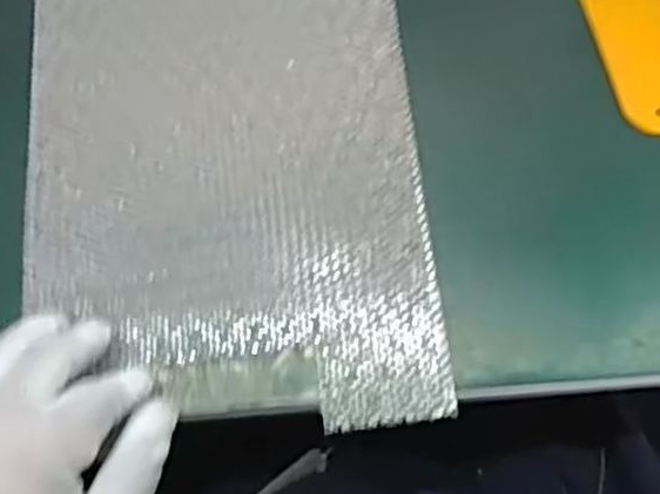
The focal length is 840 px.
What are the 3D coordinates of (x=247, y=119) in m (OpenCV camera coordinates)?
(-0.045, -0.070, 0.457)

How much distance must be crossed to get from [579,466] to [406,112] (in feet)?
0.731

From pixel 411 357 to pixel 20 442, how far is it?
17.3cm

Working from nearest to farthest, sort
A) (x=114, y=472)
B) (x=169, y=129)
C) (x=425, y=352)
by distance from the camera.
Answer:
(x=114, y=472)
(x=425, y=352)
(x=169, y=129)

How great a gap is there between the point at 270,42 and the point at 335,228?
0.399 feet

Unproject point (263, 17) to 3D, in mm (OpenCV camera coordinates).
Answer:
(-38, -134, 480)

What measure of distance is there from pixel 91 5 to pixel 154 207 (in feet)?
0.438

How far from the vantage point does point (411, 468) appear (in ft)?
1.452

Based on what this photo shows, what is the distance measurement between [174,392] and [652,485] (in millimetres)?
263

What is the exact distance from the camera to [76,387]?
0.369 metres

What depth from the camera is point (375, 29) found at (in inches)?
18.28

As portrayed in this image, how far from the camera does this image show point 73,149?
44.9cm

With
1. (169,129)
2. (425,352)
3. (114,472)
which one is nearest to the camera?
(114,472)

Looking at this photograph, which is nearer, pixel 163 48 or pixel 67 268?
pixel 67 268

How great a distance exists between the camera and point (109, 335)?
40.7 cm

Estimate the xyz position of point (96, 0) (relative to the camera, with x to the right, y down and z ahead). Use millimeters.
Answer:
(-134, -143, 482)

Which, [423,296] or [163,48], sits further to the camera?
[163,48]

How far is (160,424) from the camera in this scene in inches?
14.57

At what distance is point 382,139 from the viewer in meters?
0.444

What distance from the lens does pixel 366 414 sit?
0.401m

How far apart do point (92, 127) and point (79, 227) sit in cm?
5.7

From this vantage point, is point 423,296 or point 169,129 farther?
point 169,129

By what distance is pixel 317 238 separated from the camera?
1.410 ft
